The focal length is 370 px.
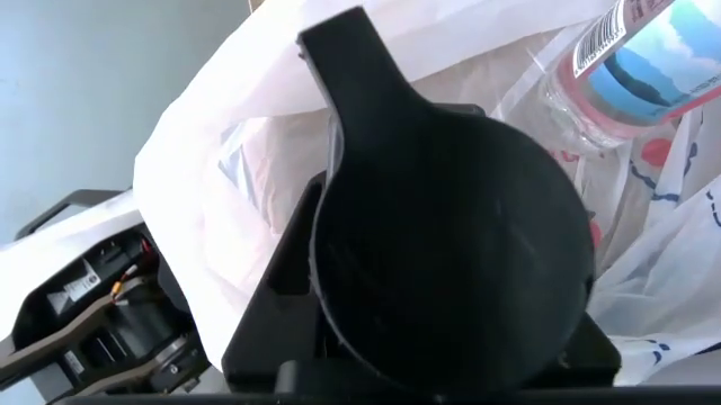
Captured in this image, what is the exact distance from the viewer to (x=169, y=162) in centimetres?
19.1

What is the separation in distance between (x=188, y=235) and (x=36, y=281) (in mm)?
719

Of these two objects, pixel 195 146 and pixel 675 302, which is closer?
pixel 675 302

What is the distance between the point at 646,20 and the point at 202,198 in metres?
0.218

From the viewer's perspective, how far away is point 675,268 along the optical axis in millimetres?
151

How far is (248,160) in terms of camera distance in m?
0.210

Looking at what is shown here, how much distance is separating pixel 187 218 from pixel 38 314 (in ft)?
2.387

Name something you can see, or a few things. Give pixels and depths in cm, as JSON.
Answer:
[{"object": "bag", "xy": [214, 180], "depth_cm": 20.4}, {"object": "bottle", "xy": [631, 56], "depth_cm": 14.9}]

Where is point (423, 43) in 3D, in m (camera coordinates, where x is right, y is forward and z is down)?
(0.037, 0.218, -0.095)

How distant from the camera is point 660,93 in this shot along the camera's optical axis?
0.150 meters

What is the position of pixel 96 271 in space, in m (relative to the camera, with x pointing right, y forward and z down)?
(-0.514, 0.704, 0.136)

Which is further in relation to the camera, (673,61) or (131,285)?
(131,285)

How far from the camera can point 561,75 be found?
199 millimetres

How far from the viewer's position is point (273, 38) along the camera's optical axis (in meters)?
0.172

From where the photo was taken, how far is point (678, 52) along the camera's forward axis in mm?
132

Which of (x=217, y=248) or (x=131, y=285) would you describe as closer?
(x=217, y=248)

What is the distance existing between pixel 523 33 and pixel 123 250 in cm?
77.8

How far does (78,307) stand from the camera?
0.692 metres
